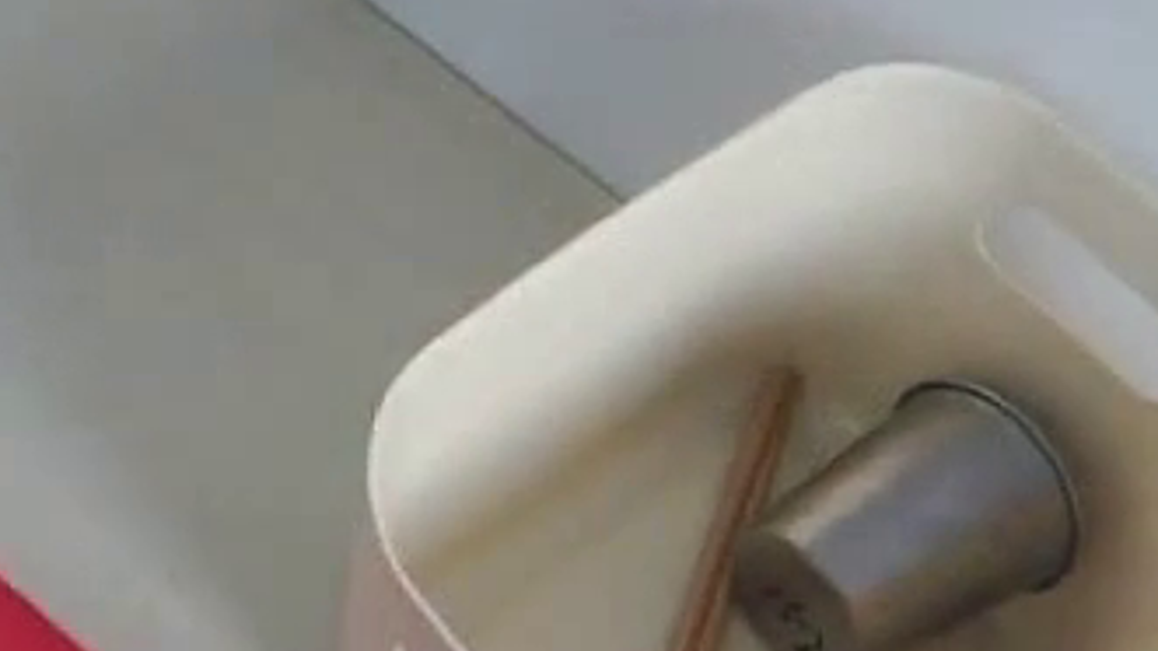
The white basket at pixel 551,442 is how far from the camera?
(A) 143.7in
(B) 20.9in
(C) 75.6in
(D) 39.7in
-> B
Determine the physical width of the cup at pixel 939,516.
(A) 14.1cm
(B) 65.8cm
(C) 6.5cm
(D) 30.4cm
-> C
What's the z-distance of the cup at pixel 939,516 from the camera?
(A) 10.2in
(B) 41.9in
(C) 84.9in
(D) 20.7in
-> D
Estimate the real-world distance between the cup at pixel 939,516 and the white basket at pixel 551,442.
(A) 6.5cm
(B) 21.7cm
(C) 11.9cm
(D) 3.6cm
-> C
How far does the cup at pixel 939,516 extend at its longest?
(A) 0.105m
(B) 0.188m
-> A
